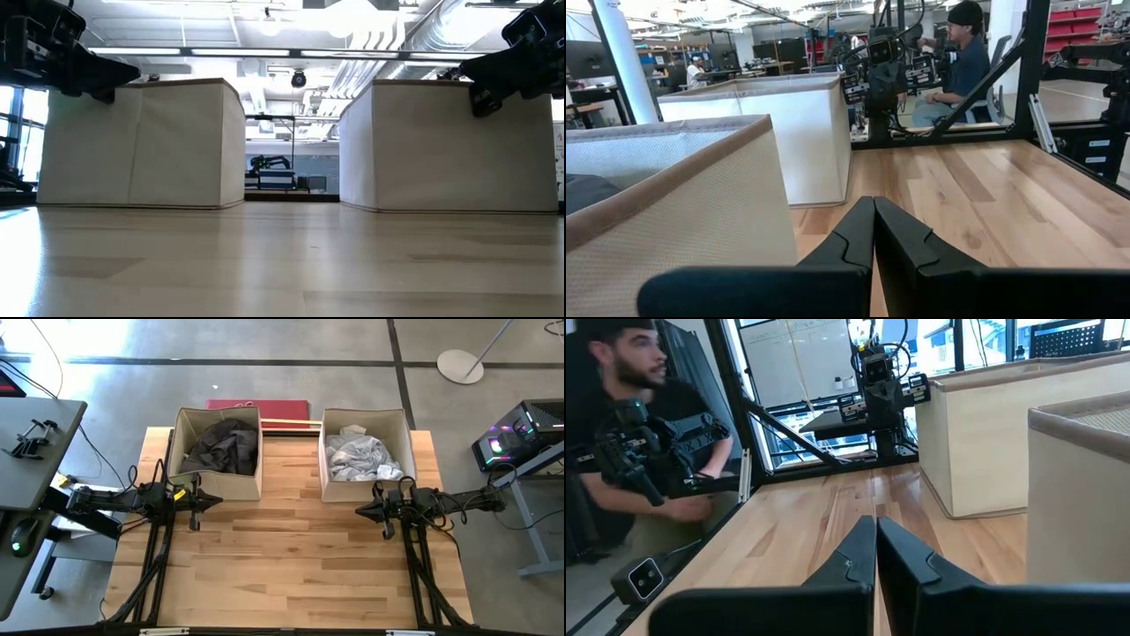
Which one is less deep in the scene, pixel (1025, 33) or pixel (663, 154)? Pixel (663, 154).
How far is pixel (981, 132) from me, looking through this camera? Approx. 74.0 cm.
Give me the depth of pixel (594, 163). Approx. 22.5 cm.
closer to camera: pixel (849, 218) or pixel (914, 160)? Pixel (849, 218).
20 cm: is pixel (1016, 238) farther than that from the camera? Yep.
